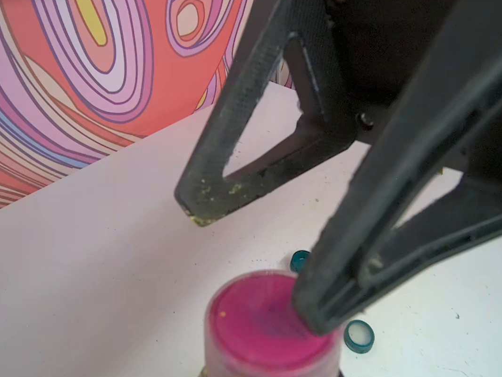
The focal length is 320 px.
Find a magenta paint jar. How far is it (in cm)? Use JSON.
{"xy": [271, 364], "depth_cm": 6.9}
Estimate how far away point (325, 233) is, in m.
0.073
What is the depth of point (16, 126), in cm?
50.1
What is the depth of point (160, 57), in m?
0.650
